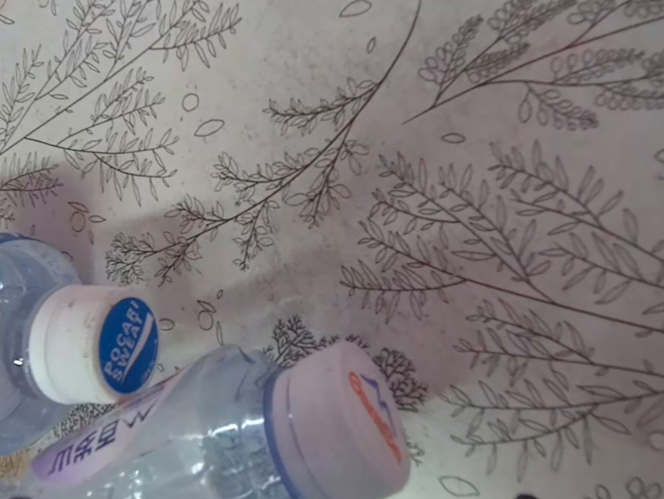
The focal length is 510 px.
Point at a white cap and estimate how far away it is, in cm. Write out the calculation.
Pixel: (96, 327)
Edge pixels: (27, 342), (157, 349)
Size in the image = √((157 − 27)² + (349 − 342)²) = 130 px
Real size ≈ 3.4 cm
Distance from the camera = focal length × real size ÷ size in the image = 510 × 3.4 ÷ 130 = 13.3 cm
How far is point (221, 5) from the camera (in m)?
0.165
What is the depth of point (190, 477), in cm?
11.2
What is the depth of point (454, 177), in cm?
13.4
